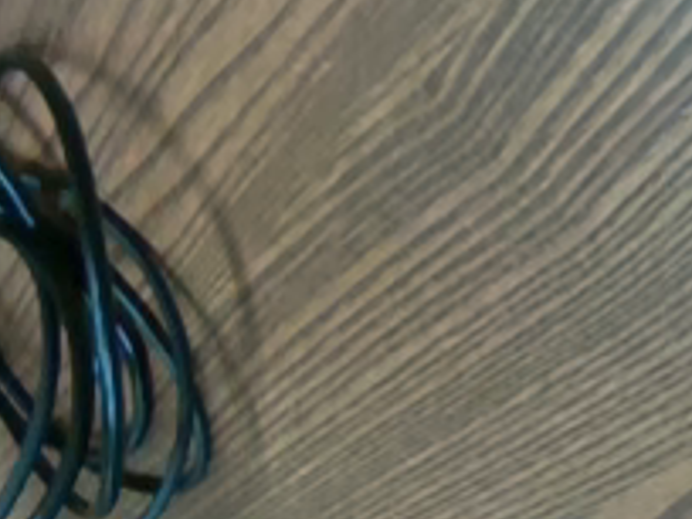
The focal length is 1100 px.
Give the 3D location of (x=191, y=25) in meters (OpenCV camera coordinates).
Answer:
(-0.031, -0.050, 0.250)

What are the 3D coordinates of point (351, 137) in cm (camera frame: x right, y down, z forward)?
(0.2, -2.5, 23.4)

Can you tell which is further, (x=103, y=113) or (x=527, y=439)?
(x=103, y=113)

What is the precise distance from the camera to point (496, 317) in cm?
23.1

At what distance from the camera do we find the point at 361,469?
28.9 centimetres

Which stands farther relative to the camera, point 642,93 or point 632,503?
point 632,503

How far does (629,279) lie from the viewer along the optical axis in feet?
0.667

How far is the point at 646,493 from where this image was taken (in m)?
0.227

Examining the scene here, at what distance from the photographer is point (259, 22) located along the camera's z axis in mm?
235

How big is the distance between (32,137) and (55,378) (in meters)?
0.065

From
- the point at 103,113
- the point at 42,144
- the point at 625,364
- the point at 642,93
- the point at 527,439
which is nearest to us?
the point at 642,93

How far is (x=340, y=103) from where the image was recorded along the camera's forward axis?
0.232 metres

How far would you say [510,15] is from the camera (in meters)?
0.194

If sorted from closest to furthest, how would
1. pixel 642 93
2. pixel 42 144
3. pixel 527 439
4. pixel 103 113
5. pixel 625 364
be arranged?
pixel 642 93, pixel 625 364, pixel 527 439, pixel 103 113, pixel 42 144

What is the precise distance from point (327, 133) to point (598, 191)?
0.065 meters

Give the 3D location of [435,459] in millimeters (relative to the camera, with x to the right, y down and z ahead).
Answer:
(22, 48, 267)

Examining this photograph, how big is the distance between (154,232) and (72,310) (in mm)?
34

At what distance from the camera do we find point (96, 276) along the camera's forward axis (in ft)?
0.965

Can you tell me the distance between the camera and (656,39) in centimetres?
17.6

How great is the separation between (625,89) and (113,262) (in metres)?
0.169

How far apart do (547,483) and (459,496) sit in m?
0.030

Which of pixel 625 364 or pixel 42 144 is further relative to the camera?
pixel 42 144
